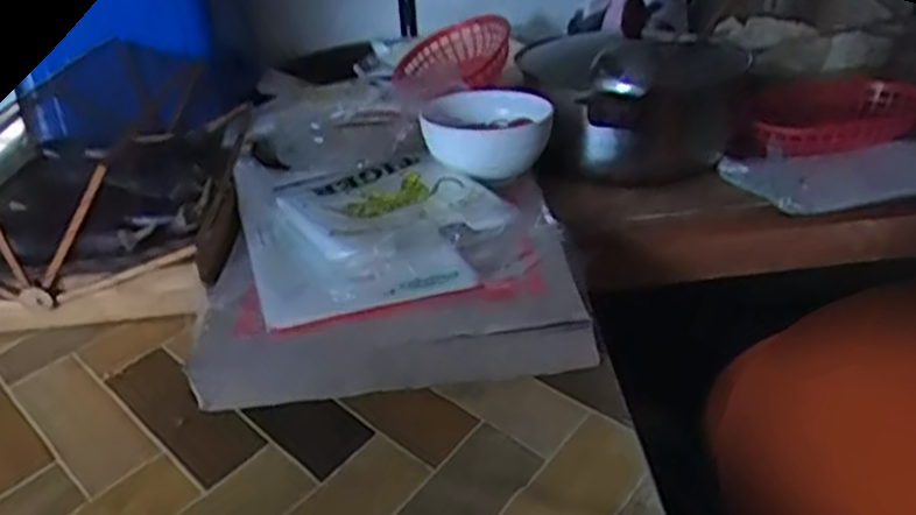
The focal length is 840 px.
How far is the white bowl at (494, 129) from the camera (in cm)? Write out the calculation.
Opposite edges: (419, 125), (553, 125)
Real size ~ 13.0 cm
Size in the image = 553 - 419 = 134 px
Depth = focal length * real size / size in the image = 840 * 13.0 / 134 = 81.5 cm
